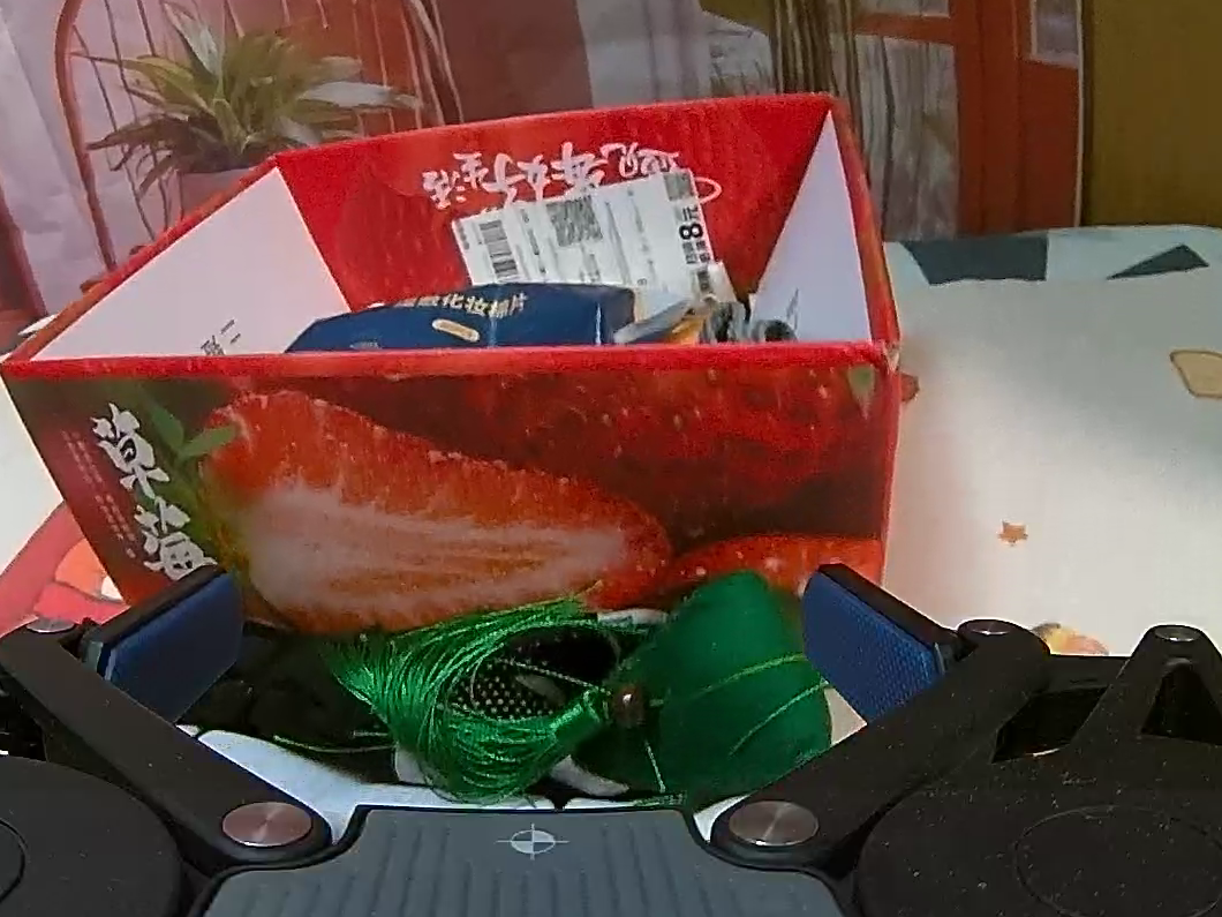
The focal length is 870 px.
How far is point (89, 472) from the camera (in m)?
0.297
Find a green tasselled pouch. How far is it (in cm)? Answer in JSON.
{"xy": [678, 694], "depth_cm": 20.1}
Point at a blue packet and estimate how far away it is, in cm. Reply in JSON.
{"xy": [446, 323], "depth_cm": 34.4}
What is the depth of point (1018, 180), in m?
0.579
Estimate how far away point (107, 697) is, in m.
0.071
